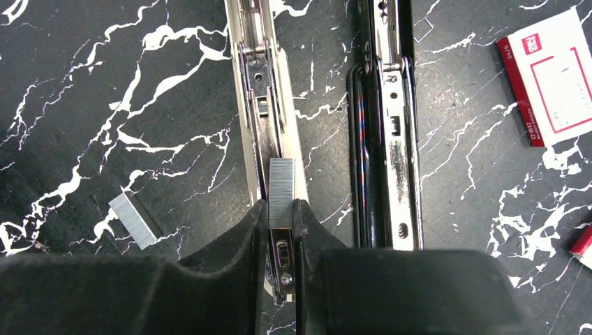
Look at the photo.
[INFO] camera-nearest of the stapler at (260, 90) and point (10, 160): stapler at (260, 90)
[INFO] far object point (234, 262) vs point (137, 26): point (137, 26)
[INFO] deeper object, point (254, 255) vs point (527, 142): point (527, 142)
